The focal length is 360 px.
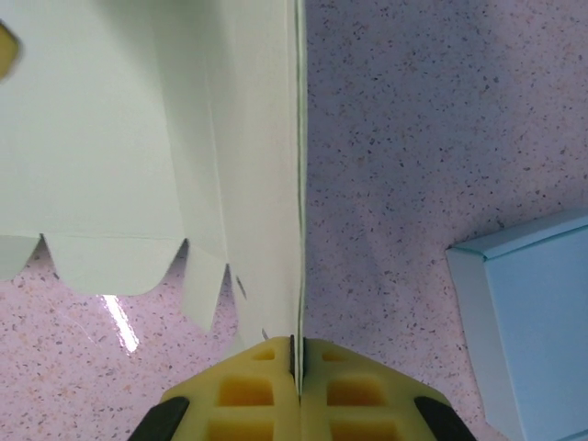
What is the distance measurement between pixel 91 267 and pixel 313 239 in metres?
0.149

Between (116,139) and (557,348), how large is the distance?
312 millimetres

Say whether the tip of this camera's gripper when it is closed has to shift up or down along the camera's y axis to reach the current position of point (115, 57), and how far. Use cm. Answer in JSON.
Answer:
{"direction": "up", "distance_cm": 12.2}

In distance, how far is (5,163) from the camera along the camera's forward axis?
20.5cm

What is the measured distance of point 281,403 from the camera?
0.199ft

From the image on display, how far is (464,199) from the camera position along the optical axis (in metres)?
0.273

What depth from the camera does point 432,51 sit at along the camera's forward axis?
10.26 inches

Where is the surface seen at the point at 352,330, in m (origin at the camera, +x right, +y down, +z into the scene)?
(0.043, 0.081, 0.274)

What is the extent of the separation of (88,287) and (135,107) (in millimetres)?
119

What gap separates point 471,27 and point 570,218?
0.505 ft

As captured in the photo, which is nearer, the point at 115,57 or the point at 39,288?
the point at 115,57

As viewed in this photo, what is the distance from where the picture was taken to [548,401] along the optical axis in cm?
24.6

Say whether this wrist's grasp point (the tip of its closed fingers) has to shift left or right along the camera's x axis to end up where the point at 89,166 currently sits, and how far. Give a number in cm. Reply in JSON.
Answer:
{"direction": "left", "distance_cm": 11.9}

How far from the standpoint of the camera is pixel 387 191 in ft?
0.876

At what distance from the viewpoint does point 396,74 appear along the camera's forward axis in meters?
0.260

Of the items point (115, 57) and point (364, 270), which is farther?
point (364, 270)

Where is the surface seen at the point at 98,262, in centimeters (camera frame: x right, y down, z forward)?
(-12.3, 2.4, 22.4)

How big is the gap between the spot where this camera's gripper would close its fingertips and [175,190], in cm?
14.5

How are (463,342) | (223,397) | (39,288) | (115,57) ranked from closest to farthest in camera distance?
(223,397) → (115,57) → (39,288) → (463,342)

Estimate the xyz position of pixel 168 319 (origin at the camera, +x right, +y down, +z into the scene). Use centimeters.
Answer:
(-9.2, 6.9, 26.0)

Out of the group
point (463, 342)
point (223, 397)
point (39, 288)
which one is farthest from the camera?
point (463, 342)

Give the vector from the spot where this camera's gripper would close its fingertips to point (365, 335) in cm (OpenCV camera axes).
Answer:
(5.2, 5.1, 18.2)

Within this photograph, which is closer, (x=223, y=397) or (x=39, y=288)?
(x=223, y=397)

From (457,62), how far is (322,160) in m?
0.124

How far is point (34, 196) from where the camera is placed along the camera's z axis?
8.41 inches

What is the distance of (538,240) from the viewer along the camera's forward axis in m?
0.237

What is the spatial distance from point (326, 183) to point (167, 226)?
114mm
